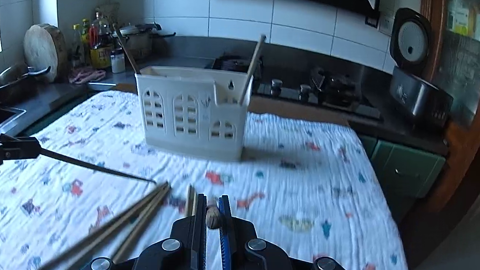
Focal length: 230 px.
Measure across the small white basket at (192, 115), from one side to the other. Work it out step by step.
Physical size ≈ 15.3 cm
Edges: (185, 154), (195, 68)
Size in the image = √((195 - 185)² + (154 - 68)²) = 87 px
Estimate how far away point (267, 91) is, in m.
0.763
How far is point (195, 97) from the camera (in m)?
0.343
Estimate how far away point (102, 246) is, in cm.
23.9
